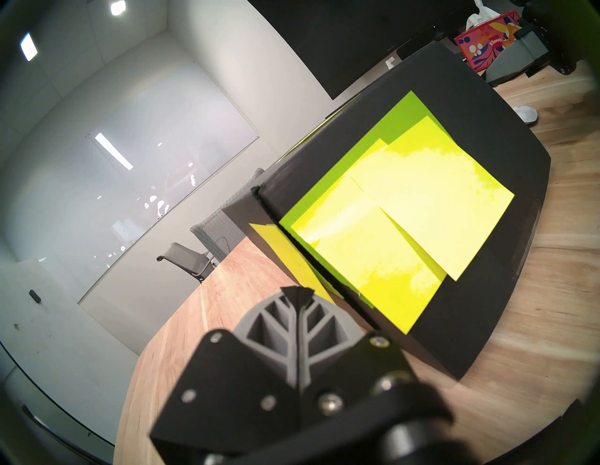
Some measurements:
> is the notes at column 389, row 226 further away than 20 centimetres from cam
No.
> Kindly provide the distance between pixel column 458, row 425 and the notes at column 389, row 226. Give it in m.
0.117 metres.
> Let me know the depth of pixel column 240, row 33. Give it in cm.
168.6 centimetres.
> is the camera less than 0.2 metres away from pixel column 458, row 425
Yes.
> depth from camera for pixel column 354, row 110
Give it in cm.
13.0 centimetres.
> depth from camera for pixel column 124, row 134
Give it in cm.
213.9 centimetres.
